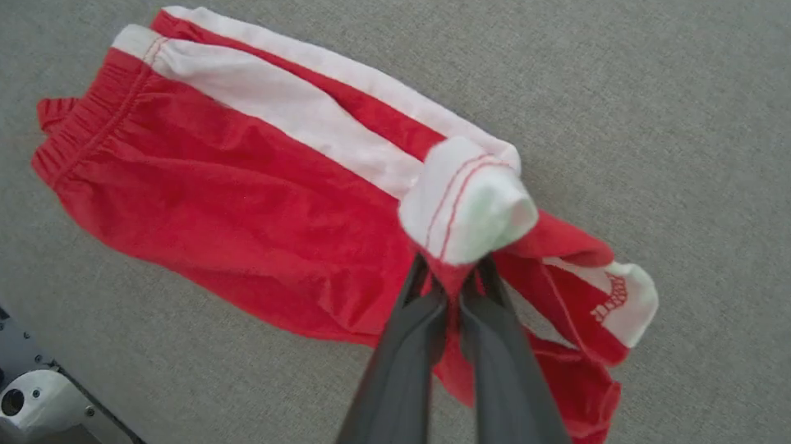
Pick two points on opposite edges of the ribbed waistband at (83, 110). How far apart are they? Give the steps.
True span ≈ 9.0 cm
Edge pixels: (33, 157), (163, 37)
Apparent span = √((163 - 33)² + (157 - 37)²) = 177 px
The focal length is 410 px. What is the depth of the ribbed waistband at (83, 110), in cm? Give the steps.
Distance from the camera = focal length · true span / apparent span = 410 · 9.0 / 177 = 20.8 cm
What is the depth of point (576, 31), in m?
0.259
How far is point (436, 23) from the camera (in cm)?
24.9
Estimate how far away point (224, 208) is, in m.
0.200
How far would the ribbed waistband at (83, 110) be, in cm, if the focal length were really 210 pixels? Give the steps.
Distance from the camera = focal length · true span / apparent span = 210 · 9.0 / 177 = 10.7 cm
